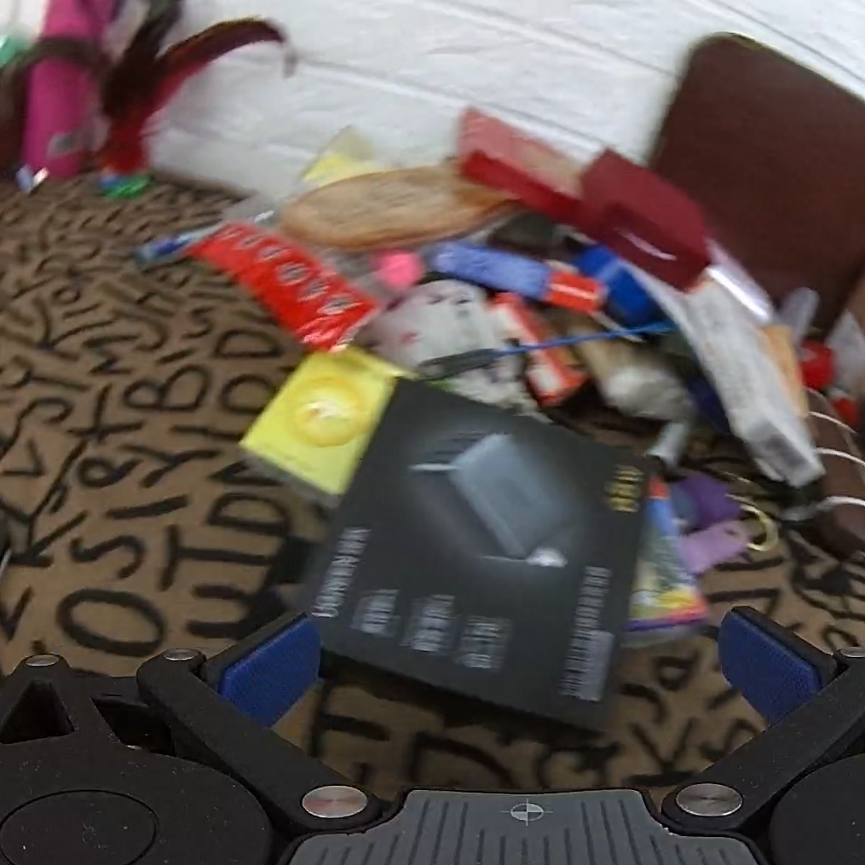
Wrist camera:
Going from the bottom of the image toward the top, which do you get to later: the red packet at (292, 286) or the yellow packet at (326, 418)? -> the red packet
Moving the letter-patterned cloth at (71, 397) away from the photo's centre by pulling: which side is the puller on, left or right? -> left
